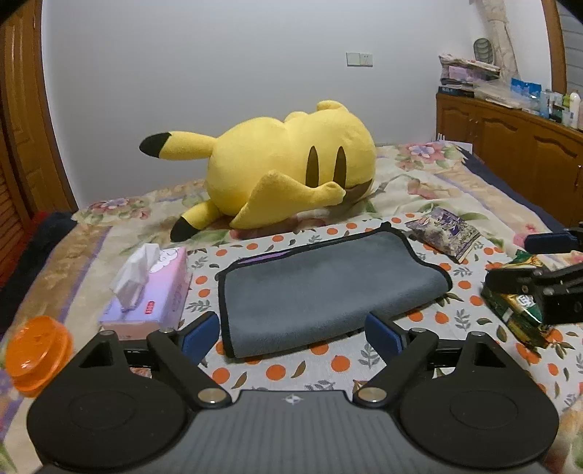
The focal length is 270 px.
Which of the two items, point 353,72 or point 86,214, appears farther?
point 353,72

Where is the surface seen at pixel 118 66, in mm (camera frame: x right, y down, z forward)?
(-1024, -1083, 1037)

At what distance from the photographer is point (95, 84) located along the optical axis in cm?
104.4

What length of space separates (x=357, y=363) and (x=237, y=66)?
61.29 inches

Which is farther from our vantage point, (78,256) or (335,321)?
(78,256)

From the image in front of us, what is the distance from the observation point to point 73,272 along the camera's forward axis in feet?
1.46

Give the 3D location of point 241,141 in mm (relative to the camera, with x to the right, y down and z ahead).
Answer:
(-110, -226, 510)

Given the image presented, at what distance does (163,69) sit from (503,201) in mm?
1695

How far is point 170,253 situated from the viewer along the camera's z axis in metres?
0.38

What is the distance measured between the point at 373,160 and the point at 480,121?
124.4 centimetres

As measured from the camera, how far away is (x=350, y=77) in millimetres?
1373

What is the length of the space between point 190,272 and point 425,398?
406 mm

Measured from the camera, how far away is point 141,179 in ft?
4.79

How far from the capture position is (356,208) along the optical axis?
61.9 cm

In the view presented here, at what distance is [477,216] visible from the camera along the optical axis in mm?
524

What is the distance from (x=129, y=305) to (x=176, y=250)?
12.7 centimetres

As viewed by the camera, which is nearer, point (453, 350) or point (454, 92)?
point (453, 350)

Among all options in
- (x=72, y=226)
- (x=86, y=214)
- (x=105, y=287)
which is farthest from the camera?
(x=86, y=214)

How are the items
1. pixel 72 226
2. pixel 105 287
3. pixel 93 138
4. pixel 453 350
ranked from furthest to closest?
pixel 93 138 → pixel 72 226 → pixel 105 287 → pixel 453 350

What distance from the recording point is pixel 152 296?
0.984ft

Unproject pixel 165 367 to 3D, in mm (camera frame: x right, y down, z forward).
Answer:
(-41, 36, 73)

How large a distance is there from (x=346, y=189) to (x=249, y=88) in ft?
3.81

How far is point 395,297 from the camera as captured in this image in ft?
1.04
